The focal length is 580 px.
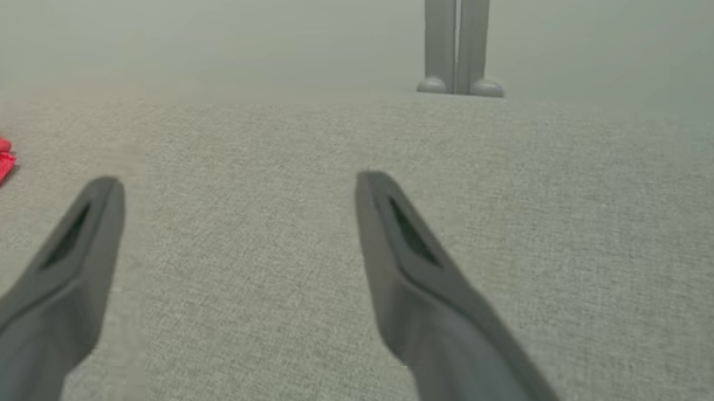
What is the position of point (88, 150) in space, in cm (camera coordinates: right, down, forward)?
(-20.5, -3.7, 41.5)

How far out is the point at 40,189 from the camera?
0.372m

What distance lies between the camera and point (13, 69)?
1.033m

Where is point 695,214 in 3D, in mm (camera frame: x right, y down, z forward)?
(162, 6, 325)

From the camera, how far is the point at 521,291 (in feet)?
0.923

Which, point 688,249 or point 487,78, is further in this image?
point 487,78

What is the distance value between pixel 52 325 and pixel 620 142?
0.375 metres

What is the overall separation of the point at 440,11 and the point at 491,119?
0.376 metres

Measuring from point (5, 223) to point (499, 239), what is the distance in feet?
0.972

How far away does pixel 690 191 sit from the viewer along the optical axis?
1.119 ft

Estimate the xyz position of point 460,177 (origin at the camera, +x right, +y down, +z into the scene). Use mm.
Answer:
(58, -14, 357)

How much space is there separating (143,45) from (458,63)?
50.2 centimetres

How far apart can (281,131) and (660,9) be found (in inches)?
19.04

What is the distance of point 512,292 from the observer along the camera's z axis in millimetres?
281

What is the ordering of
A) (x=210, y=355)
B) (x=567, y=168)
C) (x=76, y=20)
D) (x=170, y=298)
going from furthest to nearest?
(x=76, y=20) > (x=567, y=168) > (x=170, y=298) > (x=210, y=355)

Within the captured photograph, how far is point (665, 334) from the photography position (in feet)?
0.862

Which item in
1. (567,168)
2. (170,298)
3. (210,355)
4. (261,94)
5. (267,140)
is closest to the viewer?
(210,355)

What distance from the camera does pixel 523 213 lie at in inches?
12.86

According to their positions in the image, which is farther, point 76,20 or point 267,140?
point 76,20

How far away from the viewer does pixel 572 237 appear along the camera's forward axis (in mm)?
310

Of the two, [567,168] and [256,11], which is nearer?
[567,168]

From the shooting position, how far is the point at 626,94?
2.441 ft
